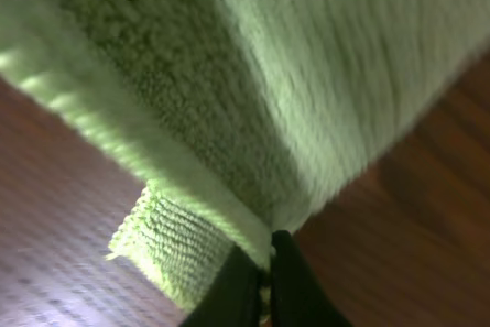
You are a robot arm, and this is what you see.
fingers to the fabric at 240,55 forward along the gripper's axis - 0.04 m.
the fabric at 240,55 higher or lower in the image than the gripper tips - Higher.
